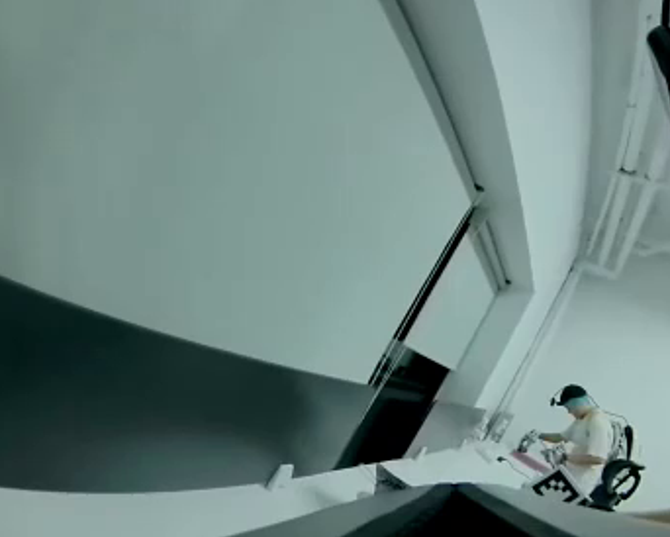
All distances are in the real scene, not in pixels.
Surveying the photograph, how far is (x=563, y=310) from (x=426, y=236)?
2.322m

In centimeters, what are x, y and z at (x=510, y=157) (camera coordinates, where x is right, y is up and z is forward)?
(48.8, 35.9, 78.3)

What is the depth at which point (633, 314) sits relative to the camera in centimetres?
180.9

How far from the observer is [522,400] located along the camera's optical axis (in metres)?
2.123

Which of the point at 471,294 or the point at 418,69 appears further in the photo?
the point at 471,294

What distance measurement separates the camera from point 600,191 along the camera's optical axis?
1.761m

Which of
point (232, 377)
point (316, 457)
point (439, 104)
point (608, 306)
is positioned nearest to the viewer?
point (232, 377)

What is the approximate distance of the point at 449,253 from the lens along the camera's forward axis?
1125 millimetres

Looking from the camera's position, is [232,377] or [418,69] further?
[418,69]

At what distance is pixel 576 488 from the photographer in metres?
0.226

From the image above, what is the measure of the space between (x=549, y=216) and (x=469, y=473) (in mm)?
1270

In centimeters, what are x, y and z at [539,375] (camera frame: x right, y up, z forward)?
(183.2, -93.7, 212.9)

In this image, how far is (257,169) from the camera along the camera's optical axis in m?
0.544

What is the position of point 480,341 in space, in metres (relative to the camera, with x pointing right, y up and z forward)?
(0.818, -0.405, 1.513)

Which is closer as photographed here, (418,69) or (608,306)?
(418,69)

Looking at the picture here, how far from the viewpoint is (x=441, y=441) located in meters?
1.016

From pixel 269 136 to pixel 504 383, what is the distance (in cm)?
215.7

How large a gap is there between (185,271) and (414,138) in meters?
0.585

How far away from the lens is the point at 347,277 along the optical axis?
74.5 centimetres

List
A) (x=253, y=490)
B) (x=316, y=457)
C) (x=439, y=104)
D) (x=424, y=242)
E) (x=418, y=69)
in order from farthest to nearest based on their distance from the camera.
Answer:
(x=424, y=242) → (x=439, y=104) → (x=418, y=69) → (x=316, y=457) → (x=253, y=490)

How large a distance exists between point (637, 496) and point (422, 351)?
2.533 metres

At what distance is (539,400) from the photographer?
202.5 centimetres

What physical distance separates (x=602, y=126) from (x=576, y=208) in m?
0.622
